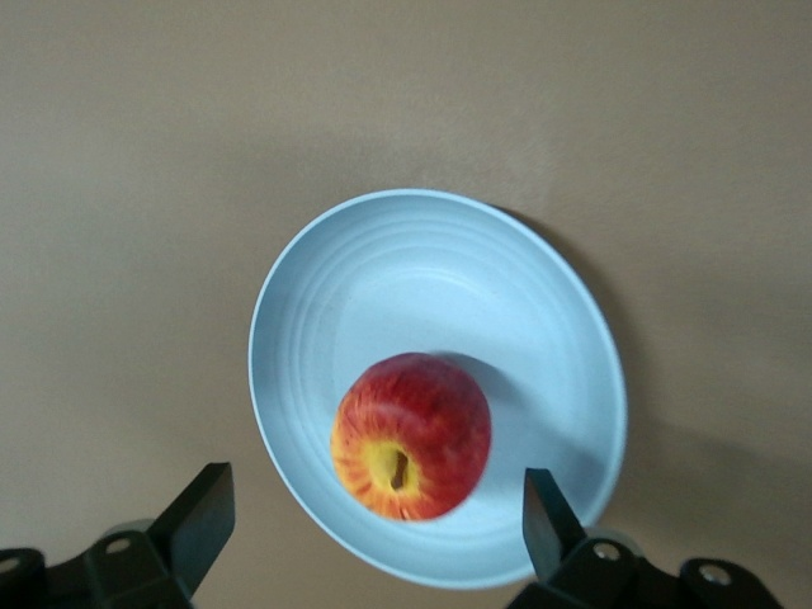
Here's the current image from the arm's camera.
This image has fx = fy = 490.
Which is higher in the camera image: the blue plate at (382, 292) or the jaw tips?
the blue plate at (382, 292)
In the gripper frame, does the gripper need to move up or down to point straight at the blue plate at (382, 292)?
up
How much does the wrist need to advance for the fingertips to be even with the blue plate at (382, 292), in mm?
102 millimetres
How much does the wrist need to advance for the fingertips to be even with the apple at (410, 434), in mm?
34 millimetres
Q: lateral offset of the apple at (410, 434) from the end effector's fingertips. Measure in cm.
right by 1 centimetre
